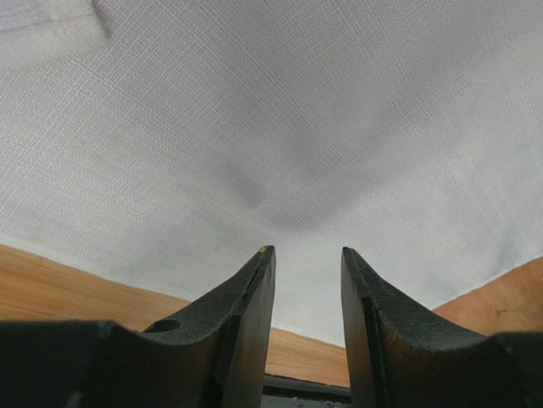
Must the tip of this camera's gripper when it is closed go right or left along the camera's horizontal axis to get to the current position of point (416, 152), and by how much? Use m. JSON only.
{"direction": "right", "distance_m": 0.051}

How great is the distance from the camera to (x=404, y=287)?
0.863 feet

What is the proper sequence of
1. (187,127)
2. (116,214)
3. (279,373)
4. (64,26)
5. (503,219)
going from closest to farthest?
(64,26) < (187,127) < (116,214) < (503,219) < (279,373)

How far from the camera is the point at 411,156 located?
0.536ft

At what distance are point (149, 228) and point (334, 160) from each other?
0.284 ft

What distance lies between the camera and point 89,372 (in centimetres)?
3.2

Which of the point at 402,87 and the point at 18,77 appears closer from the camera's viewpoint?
the point at 18,77

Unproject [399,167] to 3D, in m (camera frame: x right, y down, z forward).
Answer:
(0.060, -0.017, 0.168)

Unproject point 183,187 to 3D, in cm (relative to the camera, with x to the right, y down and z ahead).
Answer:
(-3.5, -0.7, 15.3)

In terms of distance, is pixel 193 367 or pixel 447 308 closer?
pixel 193 367

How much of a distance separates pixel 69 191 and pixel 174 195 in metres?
0.037

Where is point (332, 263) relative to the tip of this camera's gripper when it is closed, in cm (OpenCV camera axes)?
(2.2, 1.6, 6.9)

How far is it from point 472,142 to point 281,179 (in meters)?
0.092

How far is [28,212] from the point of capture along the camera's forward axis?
0.491 ft

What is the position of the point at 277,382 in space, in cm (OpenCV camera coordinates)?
(0.7, 18.3, 37.6)

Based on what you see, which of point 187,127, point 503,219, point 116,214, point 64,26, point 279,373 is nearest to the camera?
point 64,26

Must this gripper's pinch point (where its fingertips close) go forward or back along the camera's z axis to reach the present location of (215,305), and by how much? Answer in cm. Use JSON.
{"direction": "back", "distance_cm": 6.2}

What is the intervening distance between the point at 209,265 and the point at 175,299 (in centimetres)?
3.7

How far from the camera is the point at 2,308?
19.1cm

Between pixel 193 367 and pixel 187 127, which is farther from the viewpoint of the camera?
pixel 187 127

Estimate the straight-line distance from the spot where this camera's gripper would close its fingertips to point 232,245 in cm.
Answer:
5.2

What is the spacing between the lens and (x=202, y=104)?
0.418ft

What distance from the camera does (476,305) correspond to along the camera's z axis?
325mm

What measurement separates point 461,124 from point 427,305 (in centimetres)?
19.6

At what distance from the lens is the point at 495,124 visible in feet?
0.517

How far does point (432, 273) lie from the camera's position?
0.837ft

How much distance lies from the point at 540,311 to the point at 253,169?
415 mm
